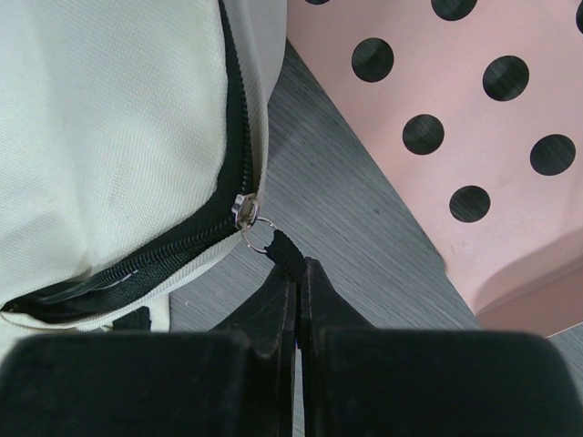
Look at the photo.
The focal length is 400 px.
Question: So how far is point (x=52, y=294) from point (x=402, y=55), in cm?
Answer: About 18.1 cm apart.

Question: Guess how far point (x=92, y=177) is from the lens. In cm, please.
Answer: Estimated at 12.6 cm.

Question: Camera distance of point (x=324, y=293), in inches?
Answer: About 4.1 in.

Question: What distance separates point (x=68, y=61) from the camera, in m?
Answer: 0.114 m, roughly.

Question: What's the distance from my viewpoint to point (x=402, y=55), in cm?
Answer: It's about 18.0 cm away.

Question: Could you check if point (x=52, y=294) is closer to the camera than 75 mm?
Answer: no

